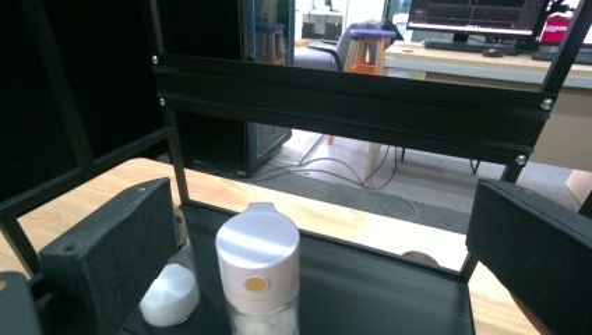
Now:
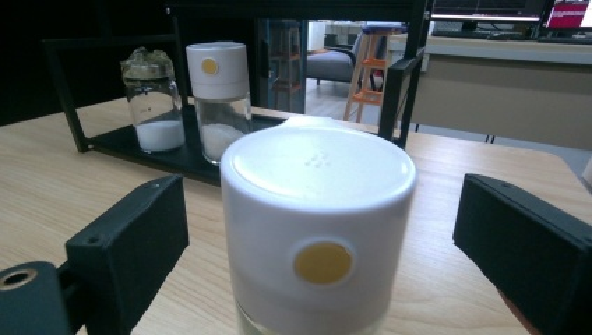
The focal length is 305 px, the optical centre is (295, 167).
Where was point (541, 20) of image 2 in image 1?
[533, 33]
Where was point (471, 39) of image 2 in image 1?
[466, 55]
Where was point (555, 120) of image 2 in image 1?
[549, 141]
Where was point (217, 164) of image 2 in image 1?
out of view
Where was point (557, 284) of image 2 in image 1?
on the gripper
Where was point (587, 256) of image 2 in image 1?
on the gripper
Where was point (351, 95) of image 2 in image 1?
hidden
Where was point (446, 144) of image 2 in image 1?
hidden
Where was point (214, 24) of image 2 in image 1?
[195, 38]
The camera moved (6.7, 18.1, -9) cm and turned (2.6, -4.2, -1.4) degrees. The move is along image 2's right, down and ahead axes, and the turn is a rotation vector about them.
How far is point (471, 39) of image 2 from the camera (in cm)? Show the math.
Same point in image 1: (466, 55)
Lens distortion: small
Corrected for the turn = (466, 55) rotated by (-2.6, 4.2, 1.4) degrees = (496, 70)
Disparity in y = 70 - 39 = 31 px
Pixels from centre = 70 - 167 = -97 px
Depth = (focal length × move down - pixels from centre × move ahead) / disparity = (305 × 18.1 - (-97) × (-9)) / 31 = (5520.5 - 873) / 31 = 4647.5 / 31 = 149.9 cm
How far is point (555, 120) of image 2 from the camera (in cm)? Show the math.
Same point in image 1: (549, 141)
Lens distortion: small
Corrected for the turn = (549, 141) rotated by (-2.6, 4.2, 1.4) degrees = (589, 161)
Disparity in y = 161 - 120 = 41 px
Pixels from centre = 161 - 167 = -6 px
Depth = (focal length × move down - pixels from centre × move ahead) / disparity = (305 × 18.1 - (-6) × (-9)) / 41 = (5520.5 - 54) / 41 = 5466.5 / 41 = 133.3 cm
